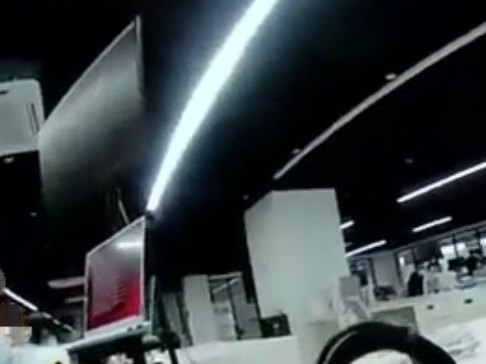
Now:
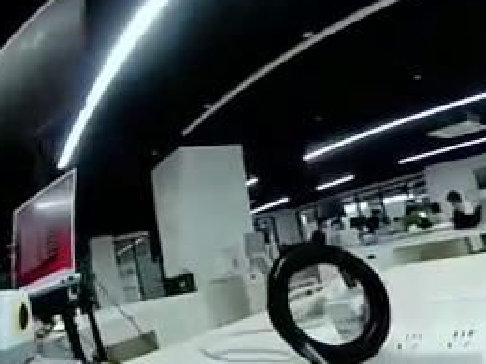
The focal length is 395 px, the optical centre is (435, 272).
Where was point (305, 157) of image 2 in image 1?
[400, 200]
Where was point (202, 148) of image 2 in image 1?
[294, 192]
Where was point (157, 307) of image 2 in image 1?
[245, 350]
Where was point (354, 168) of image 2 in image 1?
[449, 210]
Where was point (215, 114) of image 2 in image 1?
[305, 159]
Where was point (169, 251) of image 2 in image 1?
[263, 292]
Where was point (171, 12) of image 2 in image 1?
[248, 58]
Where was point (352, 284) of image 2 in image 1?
out of view
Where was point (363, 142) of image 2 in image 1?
[457, 183]
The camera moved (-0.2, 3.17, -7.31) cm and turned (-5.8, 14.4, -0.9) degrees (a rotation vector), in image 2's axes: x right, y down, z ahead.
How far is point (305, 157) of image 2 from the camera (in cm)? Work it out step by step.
Same point in image 1: (400, 200)
Lens distortion: too large to triangulate
Estimated depth ≈ 506.9 cm
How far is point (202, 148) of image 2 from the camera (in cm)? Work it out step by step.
Same point in image 1: (294, 192)
Lens distortion: too large to triangulate
Estimated depth ≈ 427.6 cm
